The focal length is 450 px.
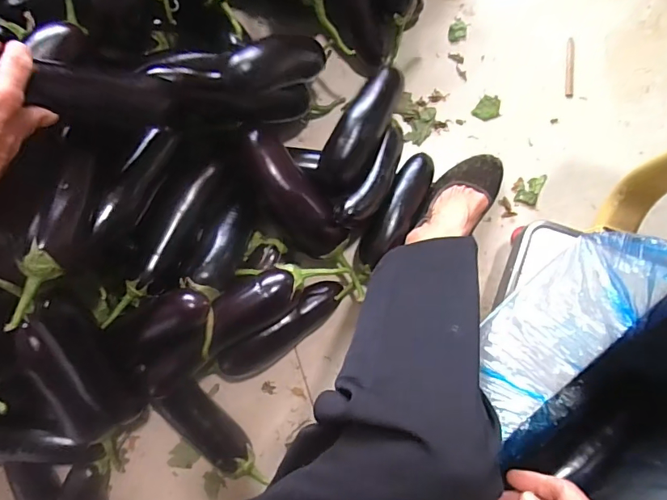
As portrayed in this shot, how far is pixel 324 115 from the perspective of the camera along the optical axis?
2.331 feet

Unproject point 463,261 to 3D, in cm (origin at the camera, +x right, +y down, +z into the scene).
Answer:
(13.2, 1.1, 46.0)

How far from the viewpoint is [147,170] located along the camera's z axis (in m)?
0.547

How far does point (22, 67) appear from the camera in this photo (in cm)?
36.6

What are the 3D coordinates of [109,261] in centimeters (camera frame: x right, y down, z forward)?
(-29.3, 1.5, 58.3)

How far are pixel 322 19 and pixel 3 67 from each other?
0.376m

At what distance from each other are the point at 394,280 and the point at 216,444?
0.384m

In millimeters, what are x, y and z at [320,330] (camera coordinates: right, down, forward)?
(-20, 125, 692)

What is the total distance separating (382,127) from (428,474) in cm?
47.4

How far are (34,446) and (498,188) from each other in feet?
2.459

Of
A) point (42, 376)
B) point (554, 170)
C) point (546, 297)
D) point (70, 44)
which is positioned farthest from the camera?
point (554, 170)

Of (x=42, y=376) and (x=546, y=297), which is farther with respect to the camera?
(x=42, y=376)

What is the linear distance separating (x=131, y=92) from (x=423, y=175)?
395 mm

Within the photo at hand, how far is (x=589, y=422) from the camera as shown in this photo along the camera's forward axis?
52.9 cm

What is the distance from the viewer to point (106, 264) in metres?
0.579

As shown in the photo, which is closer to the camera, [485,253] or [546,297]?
[546,297]

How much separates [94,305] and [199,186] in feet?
0.688

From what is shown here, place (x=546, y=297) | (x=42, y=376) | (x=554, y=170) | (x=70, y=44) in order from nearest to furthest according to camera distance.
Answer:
(x=546, y=297) < (x=70, y=44) < (x=42, y=376) < (x=554, y=170)

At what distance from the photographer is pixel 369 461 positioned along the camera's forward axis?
27.6 cm

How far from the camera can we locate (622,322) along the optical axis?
0.380 meters

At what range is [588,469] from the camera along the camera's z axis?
0.502m

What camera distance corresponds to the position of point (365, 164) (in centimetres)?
61.7

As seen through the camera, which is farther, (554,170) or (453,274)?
(554,170)
